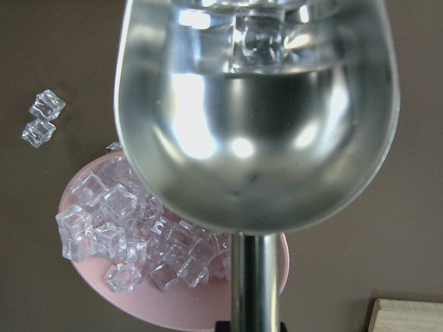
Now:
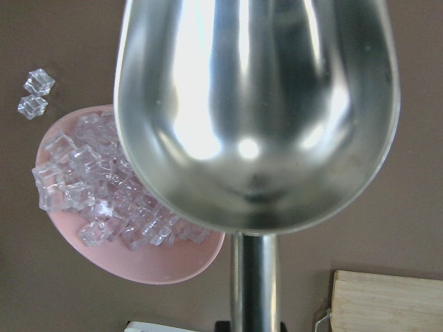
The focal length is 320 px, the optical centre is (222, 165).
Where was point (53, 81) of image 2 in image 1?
[64, 104]
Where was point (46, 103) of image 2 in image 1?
[54, 128]
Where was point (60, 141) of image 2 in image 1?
[88, 181]
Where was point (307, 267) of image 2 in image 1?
[345, 295]
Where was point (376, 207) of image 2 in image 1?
[426, 236]
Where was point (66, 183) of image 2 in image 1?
[93, 227]
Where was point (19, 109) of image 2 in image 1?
[23, 136]
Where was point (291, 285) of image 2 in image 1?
[325, 313]
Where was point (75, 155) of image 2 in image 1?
[105, 197]
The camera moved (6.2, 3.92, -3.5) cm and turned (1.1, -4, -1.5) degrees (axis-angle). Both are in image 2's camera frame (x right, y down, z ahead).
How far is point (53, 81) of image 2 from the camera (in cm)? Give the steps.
Same point in image 1: (64, 104)
Lens distortion: small
Without the rotation = (64, 104) rotated by (-1.1, 4, 1.5) degrees = (93, 108)
Parallax in x = 93 − 53 = 40 px
Pixels from centre = 93 − 222 = -129 px
Depth = (focal length × move right − pixels from centre × move ahead) ÷ parallax = (320 × 6.2 − (-129) × (-3.5)) ÷ 40 = (1984 − 451.5) ÷ 40 = 1532.5 ÷ 40 = 38.3 cm
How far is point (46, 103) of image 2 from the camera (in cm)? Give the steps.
Same point in image 1: (54, 128)
Lens distortion: small
Without the rotation = (54, 128) rotated by (-1.1, 4, 1.5) degrees = (83, 131)
Parallax in x = 83 − 46 = 37 px
Pixels from centre = 83 − 222 = -139 px
Depth = (focal length × move right − pixels from centre × move ahead) ÷ parallax = (320 × 6.2 − (-139) × (-3.5)) ÷ 37 = (1984 − 486.5) ÷ 37 = 1497.5 ÷ 37 = 40.5 cm
